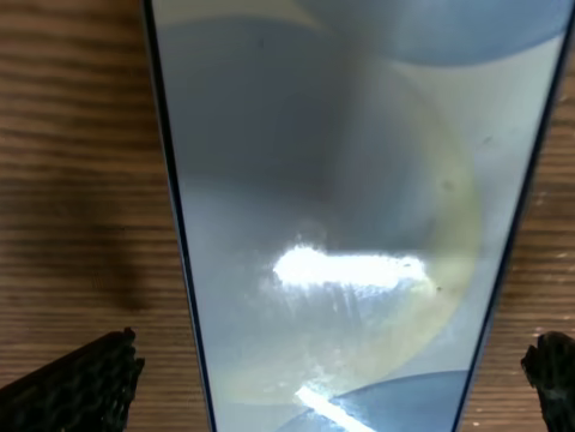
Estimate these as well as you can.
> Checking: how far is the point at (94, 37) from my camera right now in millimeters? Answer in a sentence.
The point at (94, 37) lies at roughly 78 mm from the camera.
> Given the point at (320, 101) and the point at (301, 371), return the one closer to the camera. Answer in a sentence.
Of the point at (301, 371) and the point at (320, 101), the one nearer the lens is the point at (320, 101).
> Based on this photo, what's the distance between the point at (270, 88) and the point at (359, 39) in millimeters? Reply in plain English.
Straight-line distance, the point at (270, 88) to the point at (359, 39): 20 mm.
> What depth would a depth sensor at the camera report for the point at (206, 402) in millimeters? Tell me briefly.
The camera depth at the point at (206, 402) is 125 mm.
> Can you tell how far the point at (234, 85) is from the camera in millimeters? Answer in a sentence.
The distance from the camera to the point at (234, 85) is 78 mm.
